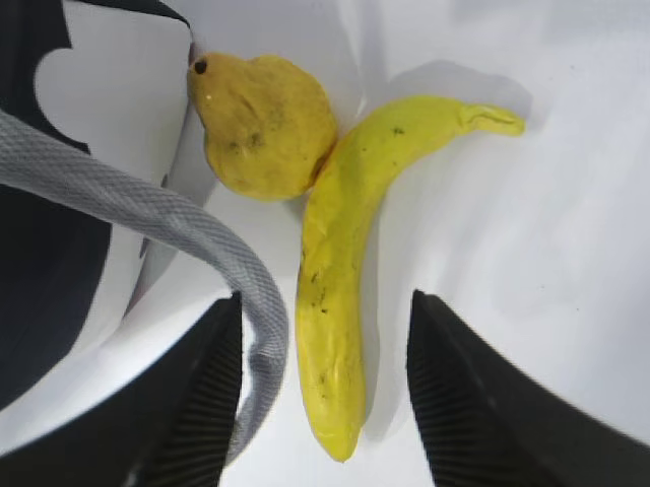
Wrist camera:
Q1. In the real world, how wide is the pear?
[A] 10.0 cm
[B] 6.4 cm
[C] 15.6 cm
A1. B

Q2. Between the banana @ (340, 285) and the pear @ (266, 126), how far is it?
[A] 19.2 cm
[B] 29.3 cm
[C] 12.6 cm
[D] 8.3 cm
A2. D

